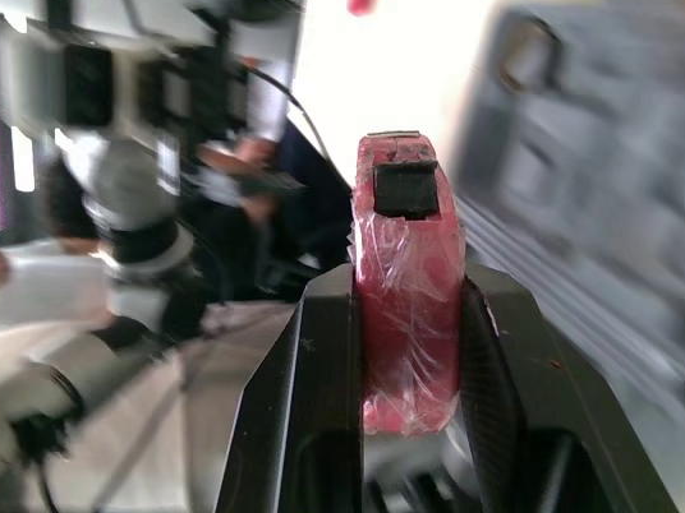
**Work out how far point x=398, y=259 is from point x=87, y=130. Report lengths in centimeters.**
22.0 centimeters

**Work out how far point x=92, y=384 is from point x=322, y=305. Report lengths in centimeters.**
36.0 centimeters

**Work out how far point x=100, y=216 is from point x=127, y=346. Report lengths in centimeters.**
11.0 centimeters

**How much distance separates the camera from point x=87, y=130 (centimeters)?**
24.3 centimeters

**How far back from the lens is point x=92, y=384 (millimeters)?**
375 millimeters

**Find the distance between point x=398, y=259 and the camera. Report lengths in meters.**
0.080 meters

